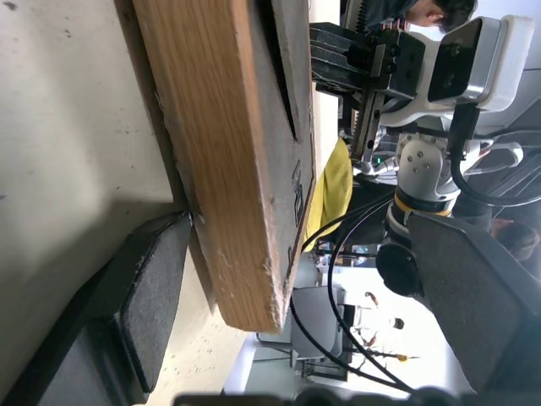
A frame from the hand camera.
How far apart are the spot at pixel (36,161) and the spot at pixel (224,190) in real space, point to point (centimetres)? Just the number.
4.3
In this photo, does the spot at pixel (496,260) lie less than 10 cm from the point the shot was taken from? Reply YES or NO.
YES
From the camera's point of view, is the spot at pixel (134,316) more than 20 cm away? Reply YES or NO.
NO
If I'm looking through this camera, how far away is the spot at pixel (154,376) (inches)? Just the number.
2.8
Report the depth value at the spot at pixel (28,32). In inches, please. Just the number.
2.2
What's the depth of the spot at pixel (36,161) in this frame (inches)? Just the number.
2.4
